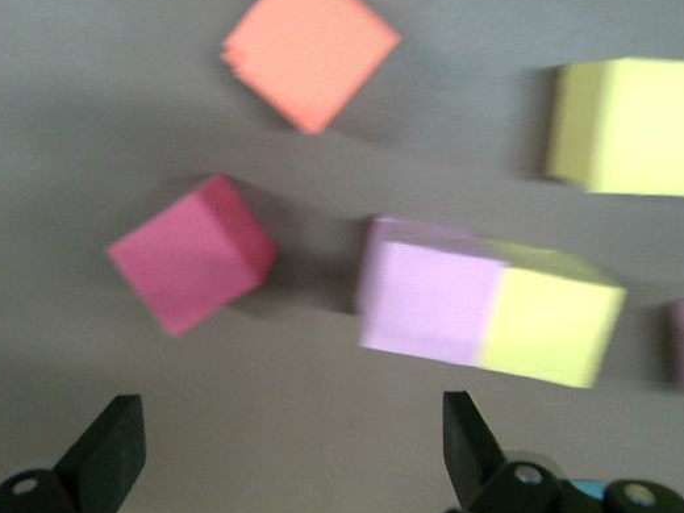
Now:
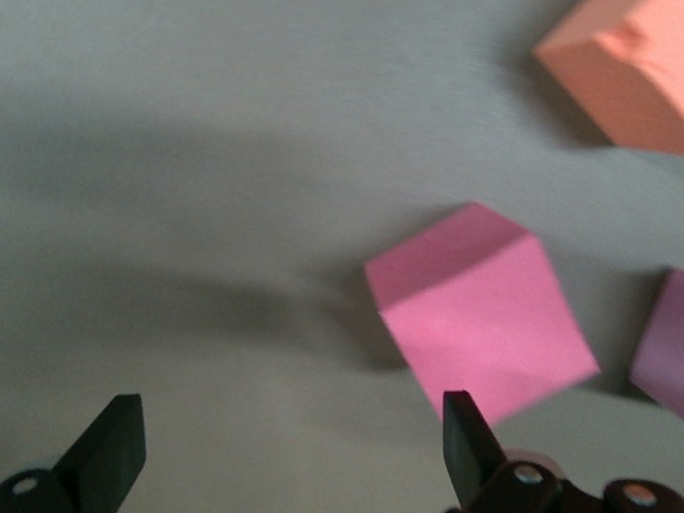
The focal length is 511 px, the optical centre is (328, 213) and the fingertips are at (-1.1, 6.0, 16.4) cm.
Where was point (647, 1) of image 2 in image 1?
[238, 32]
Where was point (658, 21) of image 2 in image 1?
[249, 43]
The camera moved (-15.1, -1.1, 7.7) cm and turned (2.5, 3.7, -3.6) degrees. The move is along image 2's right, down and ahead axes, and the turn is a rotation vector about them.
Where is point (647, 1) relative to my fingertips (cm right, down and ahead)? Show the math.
Match in image 1: (238, 32)
Lens distortion: small
Corrected for the turn = (238, 32) rotated by (-2.5, -3.7, 3.6) degrees = (216, 48)
Disparity in x = 216 - 647 = -431 px
Pixels from centre = 216 - 328 = -112 px
Depth = (focal length * move right - pixels from centre * move ahead) / disparity = (511 * (-15.1) - (-112) * 7.7) / (-431) = (-7716.1 - (-862.4)) / (-431) = -6853.7 / (-431) = 15.9 cm
Right of the camera: about 10.1 cm
Down from the camera: about -6.7 cm
Offset = (right, down, depth) - fingertips = (10.1, -6.7, 15.9) - (-1.1, 6.0, 16.4) = (11.2, -12.7, -0.5) cm
Between the fingers? no
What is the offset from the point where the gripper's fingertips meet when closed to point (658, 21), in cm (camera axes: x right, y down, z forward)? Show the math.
Match in image 1: (249, 43)
Lens distortion: small
Corrected for the turn = (249, 43) rotated by (-2.5, -3.7, 3.6) degrees = (226, 60)
Disparity in x = 226 - 658 = -432 px
Pixels from centre = 226 - 328 = -102 px
Depth = (focal length * move right - pixels from centre * move ahead) / disparity = (511 * (-15.1) - (-102) * 7.7) / (-432) = (-7716.1 - (-785.4)) / (-432) = -6930.7 / (-432) = 16.0 cm
Right of the camera = (x - centre x) * depth / focal length = (658 - 328) * 16.0 / 511 = 10.3 cm
Down from the camera = (y - centre y) * depth / focal length = (21 - 213) * 16.0 / 511 = -6.0 cm
Offset = (right, down, depth) - fingertips = (10.3, -6.0, 16.0) - (-1.1, 6.0, 16.4) = (11.4, -12.0, -0.4) cm
Between the fingers? no
